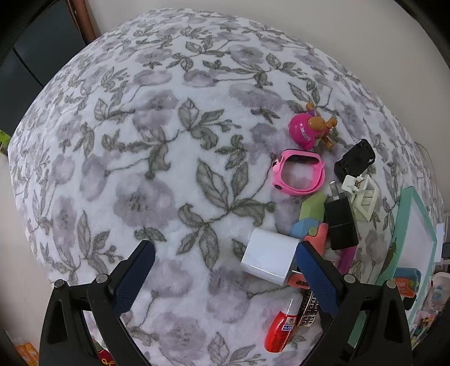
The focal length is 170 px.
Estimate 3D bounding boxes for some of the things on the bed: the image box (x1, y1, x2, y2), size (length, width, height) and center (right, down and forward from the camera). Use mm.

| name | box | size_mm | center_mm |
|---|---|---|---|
| black plastic part | [324, 196, 359, 250] | [52, 24, 43] | [111, 42, 149] |
| pink toy figure | [289, 102, 337, 150] | [69, 52, 43] | [104, -63, 178] |
| pink wristband | [272, 149, 325, 196] | [64, 46, 16] | [81, -11, 176] |

